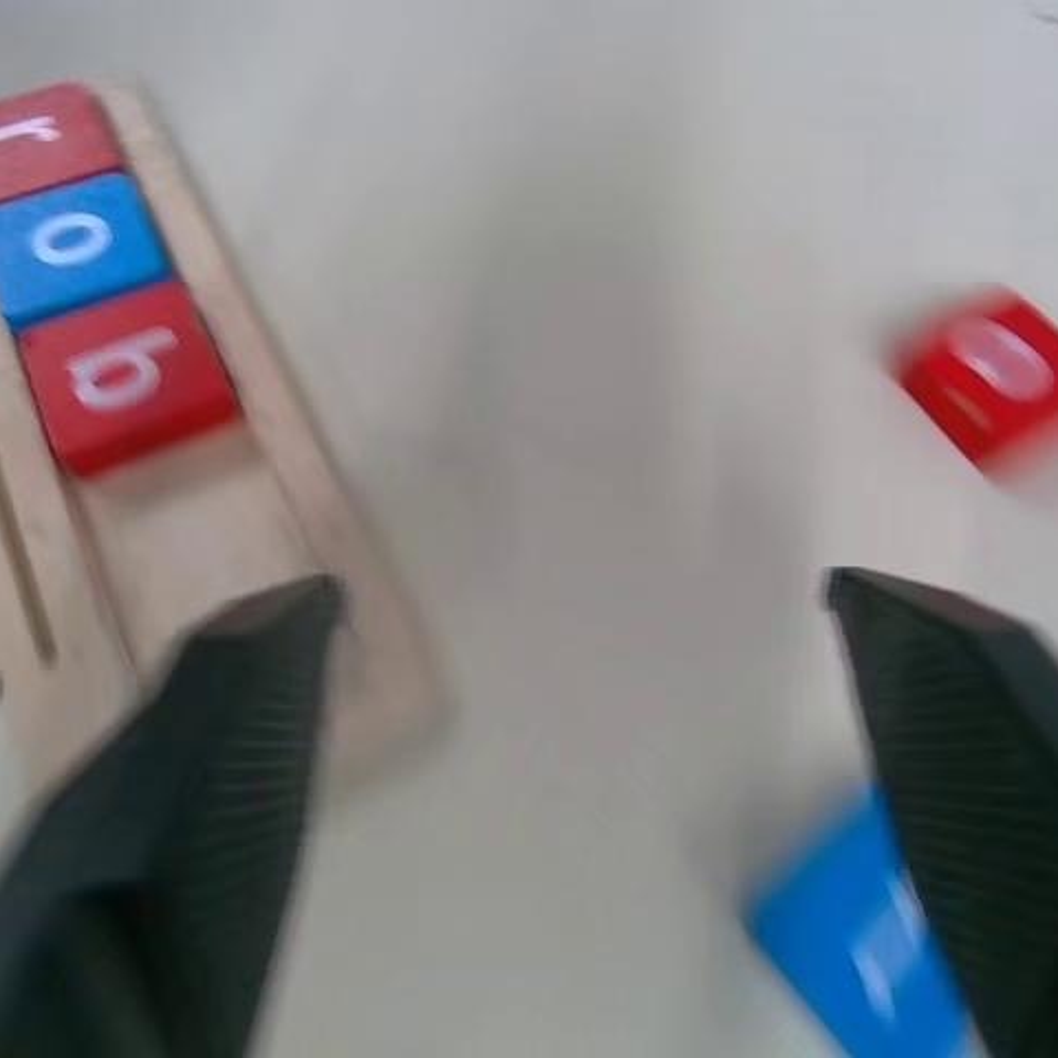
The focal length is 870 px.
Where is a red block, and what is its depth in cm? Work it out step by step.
Pixel: (126, 375)
Edges: (40, 408), (212, 346)
Apparent span = √((212 - 40)² + (408 - 346)²) = 183 px
Physical span ≈ 3.4 cm
Distance = focal length × physical span / apparent span = 870 × 3.4 / 183 = 16.2 cm
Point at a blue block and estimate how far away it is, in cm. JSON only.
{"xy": [67, 247], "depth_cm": 18.8}
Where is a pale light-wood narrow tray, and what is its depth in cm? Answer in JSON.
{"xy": [91, 571], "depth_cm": 15.7}
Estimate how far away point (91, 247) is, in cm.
18.8
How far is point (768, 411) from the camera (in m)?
0.183
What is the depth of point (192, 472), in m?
0.169
